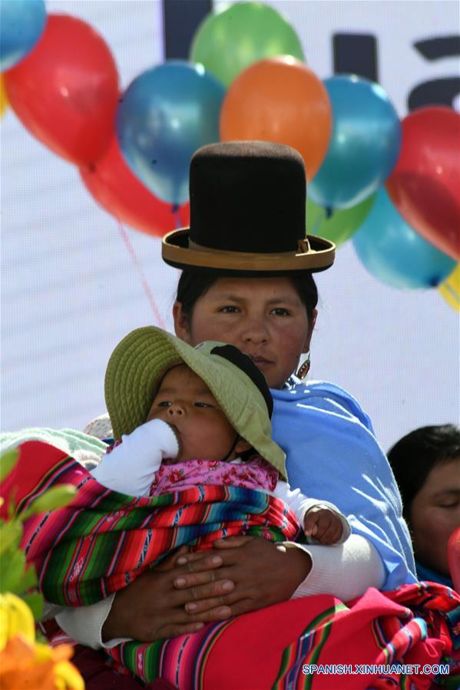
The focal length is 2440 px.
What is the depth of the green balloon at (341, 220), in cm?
1017.2
